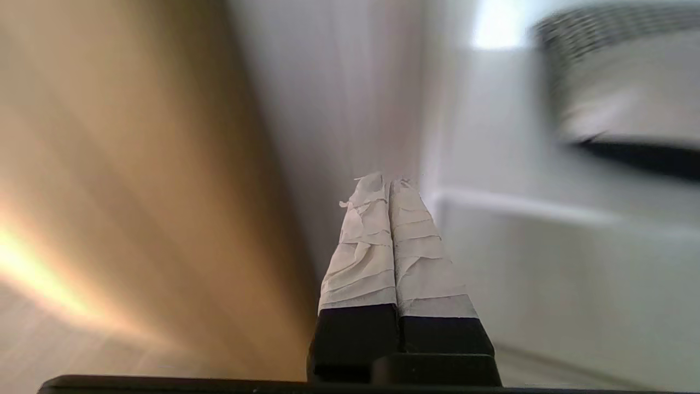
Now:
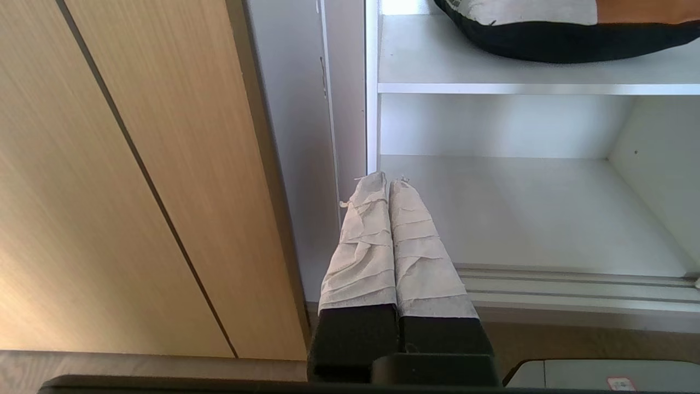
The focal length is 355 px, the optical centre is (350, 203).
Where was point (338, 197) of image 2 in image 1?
hidden
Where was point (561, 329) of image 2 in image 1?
out of view
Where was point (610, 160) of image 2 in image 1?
out of view
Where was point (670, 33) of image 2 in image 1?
out of view
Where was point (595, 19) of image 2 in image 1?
out of view
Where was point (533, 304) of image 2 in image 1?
out of view
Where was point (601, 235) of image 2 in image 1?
out of view
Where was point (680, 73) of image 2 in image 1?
out of view
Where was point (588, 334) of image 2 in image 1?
out of view
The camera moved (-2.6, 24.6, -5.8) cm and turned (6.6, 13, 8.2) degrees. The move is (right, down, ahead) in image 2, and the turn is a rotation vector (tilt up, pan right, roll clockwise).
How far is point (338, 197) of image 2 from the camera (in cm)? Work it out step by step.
Same point in image 1: hidden, so can't triangulate
Estimated depth: about 55.8 cm
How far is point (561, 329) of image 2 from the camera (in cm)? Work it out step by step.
Same point in image 1: out of view, so can't triangulate
Estimated depth: about 79.6 cm
